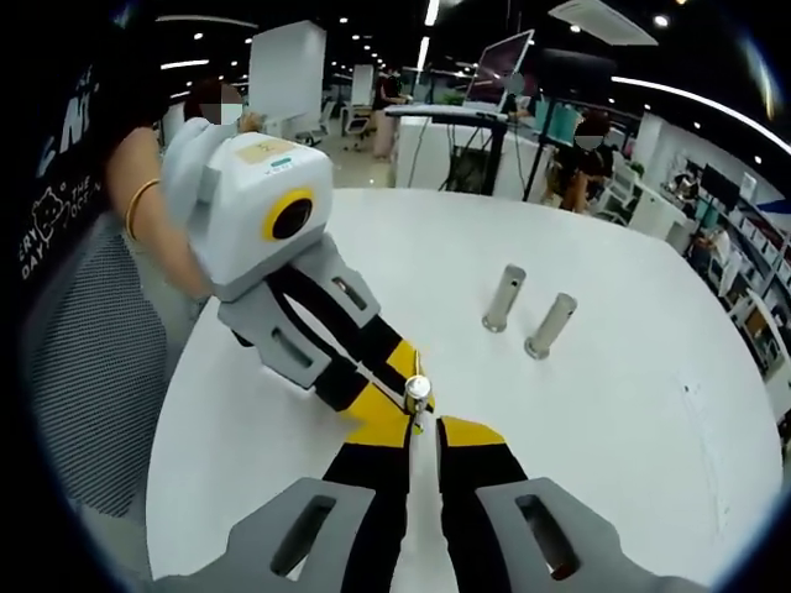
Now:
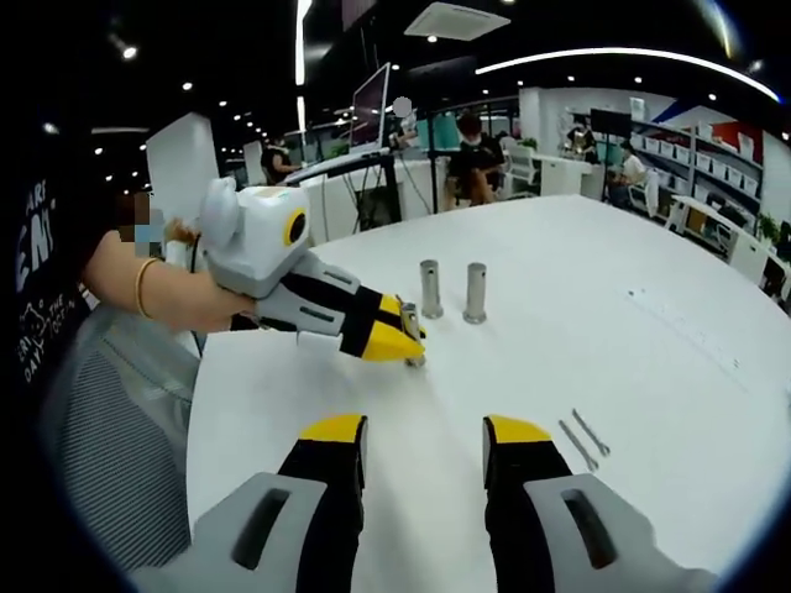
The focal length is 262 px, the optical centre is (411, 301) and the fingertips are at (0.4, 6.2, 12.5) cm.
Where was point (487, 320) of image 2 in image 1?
[547, 359]
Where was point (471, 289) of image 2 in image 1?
[549, 319]
